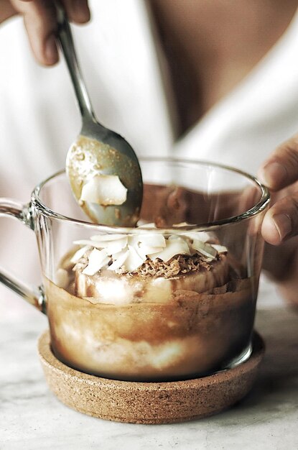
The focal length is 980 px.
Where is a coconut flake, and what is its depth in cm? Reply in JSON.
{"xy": [104, 190], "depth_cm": 41.0}
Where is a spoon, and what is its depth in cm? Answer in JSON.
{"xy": [99, 155], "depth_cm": 41.8}
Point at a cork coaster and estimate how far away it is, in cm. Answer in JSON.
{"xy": [148, 394], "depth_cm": 37.7}
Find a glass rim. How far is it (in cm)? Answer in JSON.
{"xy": [162, 230], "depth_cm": 35.9}
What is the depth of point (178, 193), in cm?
46.5
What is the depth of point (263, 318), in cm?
47.8
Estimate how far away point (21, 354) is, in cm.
44.5
